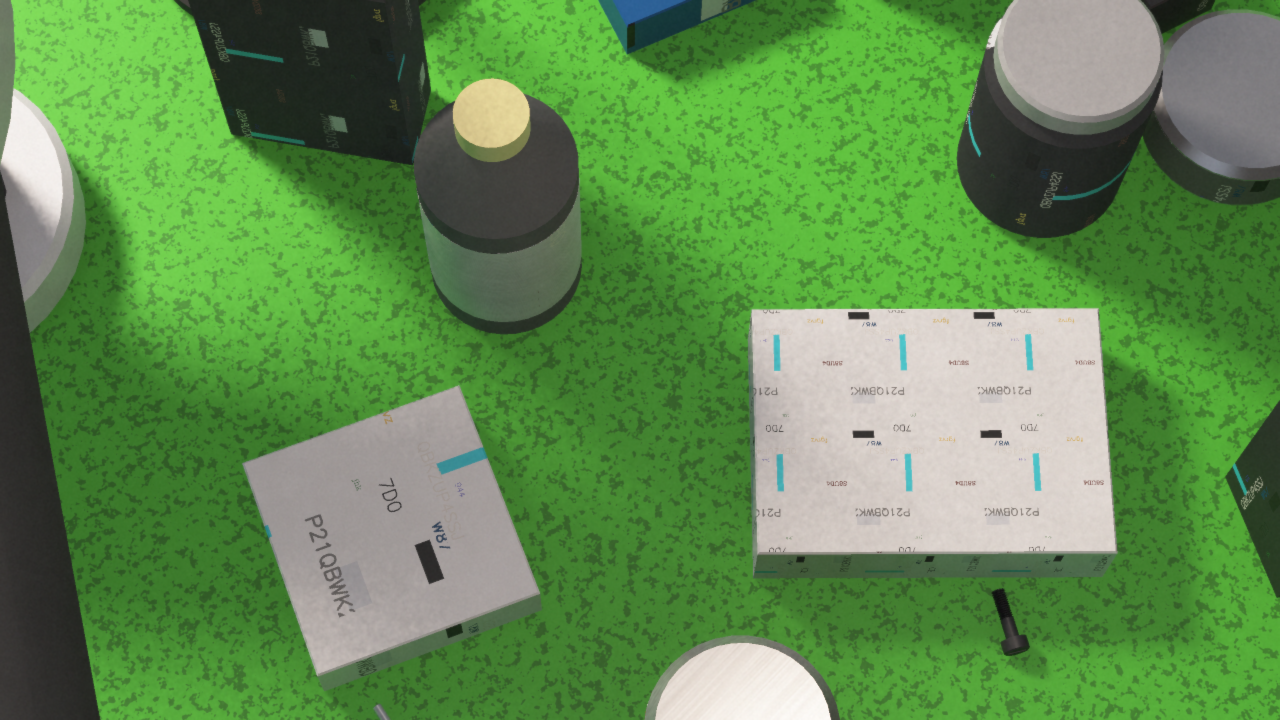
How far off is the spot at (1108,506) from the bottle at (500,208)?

28.1 cm

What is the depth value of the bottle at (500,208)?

101.7 cm

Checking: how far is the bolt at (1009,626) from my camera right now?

106.8 cm

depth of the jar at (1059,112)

103.3 cm

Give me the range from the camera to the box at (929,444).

106.7 cm

